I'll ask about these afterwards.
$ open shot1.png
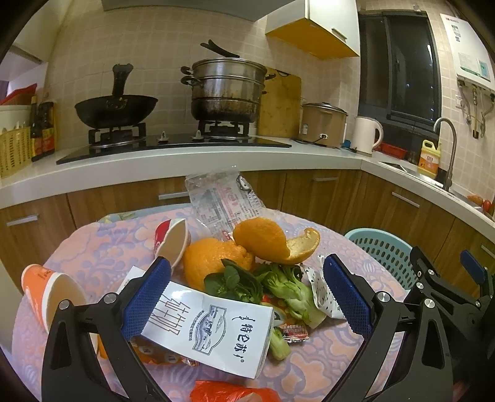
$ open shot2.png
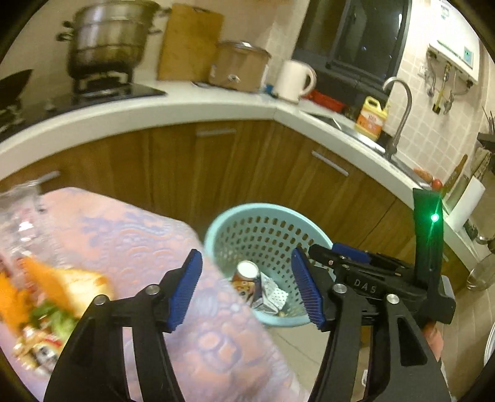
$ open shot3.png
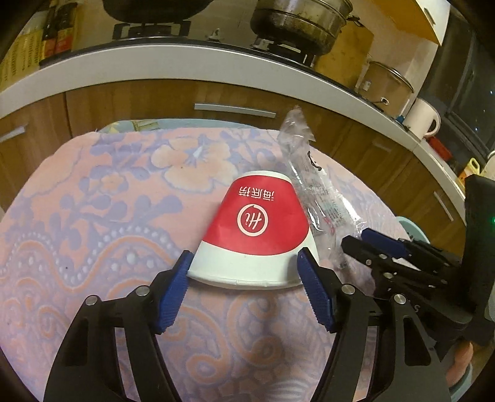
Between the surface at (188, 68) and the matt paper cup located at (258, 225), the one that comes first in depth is the matt paper cup located at (258, 225).
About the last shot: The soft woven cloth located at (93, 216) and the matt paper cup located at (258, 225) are 5.1 inches apart.
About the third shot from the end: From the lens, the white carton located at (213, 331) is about 4.2 inches away.
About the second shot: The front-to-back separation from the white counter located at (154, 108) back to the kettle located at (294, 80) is 18.4 inches.
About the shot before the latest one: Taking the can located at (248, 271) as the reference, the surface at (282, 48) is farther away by 17.7 inches.
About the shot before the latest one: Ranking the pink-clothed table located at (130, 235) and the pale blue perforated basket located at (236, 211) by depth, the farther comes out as the pale blue perforated basket.
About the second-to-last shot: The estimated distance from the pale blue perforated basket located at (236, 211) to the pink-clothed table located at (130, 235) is 8.8 inches.
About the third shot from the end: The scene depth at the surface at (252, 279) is 6.6 inches.
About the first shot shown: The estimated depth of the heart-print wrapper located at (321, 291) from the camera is 6.5 inches.
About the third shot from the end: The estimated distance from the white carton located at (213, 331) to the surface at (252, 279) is 2.7 inches.
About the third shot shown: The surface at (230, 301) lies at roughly 4.5 inches from the camera.
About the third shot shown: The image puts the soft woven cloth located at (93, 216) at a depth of 4.5 inches.
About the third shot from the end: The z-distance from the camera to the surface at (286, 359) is 5.3 inches.
